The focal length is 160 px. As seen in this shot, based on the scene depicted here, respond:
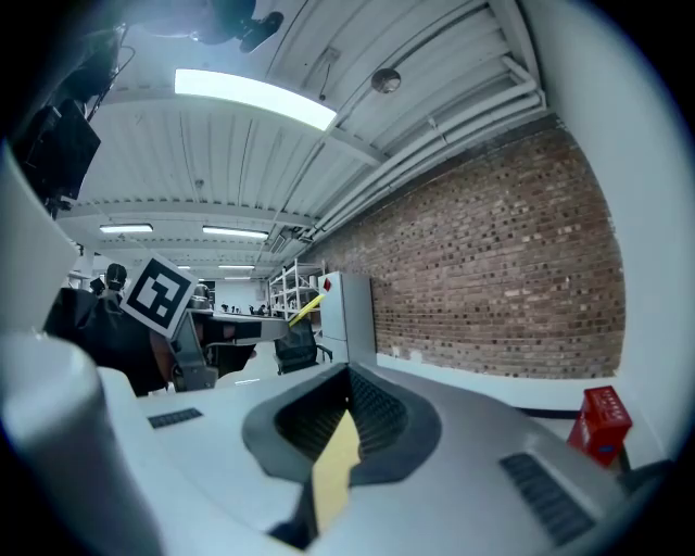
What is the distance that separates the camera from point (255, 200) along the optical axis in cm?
230.5

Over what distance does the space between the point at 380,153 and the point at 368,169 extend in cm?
31.8

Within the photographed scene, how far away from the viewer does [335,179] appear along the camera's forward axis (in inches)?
84.65

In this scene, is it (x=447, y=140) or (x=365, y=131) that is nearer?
(x=447, y=140)

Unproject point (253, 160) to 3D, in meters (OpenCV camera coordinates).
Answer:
(-1.137, -1.434, 1.528)

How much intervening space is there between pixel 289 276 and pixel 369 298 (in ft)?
7.725

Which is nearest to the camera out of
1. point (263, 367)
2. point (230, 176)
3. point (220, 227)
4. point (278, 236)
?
point (230, 176)

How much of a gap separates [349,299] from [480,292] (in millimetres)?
1387

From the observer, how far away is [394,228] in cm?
197.9

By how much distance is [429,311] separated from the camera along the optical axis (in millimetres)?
1628

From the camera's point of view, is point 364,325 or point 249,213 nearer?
point 364,325

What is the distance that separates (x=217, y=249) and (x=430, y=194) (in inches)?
182.38

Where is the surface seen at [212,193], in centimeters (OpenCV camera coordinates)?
(-205.9, -130.9, 187.1)

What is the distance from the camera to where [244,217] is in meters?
2.385

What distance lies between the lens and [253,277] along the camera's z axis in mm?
4894

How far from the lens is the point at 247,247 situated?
152.03 inches

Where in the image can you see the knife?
(306, 307)

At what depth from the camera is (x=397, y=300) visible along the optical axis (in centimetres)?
195.3
